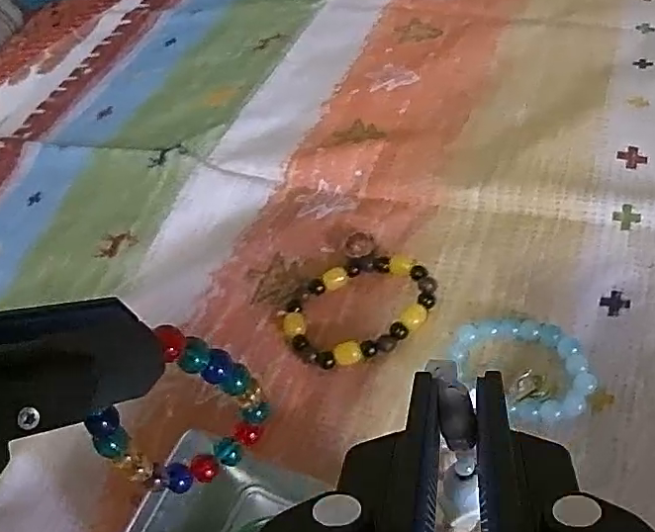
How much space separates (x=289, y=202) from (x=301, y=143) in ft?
0.185

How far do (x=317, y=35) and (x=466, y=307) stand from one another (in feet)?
1.043

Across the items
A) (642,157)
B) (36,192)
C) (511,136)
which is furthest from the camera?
(36,192)

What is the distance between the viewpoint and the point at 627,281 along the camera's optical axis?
0.975 ft

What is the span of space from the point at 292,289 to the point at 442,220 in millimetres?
99

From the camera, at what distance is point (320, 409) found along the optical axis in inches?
12.07

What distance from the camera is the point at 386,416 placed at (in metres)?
0.295

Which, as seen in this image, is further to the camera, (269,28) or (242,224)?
(269,28)

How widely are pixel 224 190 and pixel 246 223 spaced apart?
4.1cm

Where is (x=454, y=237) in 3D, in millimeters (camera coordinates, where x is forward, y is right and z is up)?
(349, 74, 16)

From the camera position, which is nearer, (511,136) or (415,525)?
(415,525)

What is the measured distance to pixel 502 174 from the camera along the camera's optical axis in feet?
1.203

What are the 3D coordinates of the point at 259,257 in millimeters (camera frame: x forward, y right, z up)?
(377, -42, 5)

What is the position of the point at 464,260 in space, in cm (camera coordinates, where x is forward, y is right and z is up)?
(33.8, 7.7, 0.3)

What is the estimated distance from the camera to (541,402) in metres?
0.274

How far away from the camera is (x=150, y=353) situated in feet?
0.455

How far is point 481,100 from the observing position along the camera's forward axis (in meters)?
0.419

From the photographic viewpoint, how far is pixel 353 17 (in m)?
0.527

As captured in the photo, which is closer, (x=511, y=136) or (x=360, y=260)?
(x=360, y=260)

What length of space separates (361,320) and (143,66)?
0.397 meters

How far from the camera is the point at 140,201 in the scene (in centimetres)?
43.9

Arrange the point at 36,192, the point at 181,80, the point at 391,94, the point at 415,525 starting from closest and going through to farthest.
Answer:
the point at 415,525 → the point at 391,94 → the point at 36,192 → the point at 181,80

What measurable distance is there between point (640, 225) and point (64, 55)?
2.167 ft
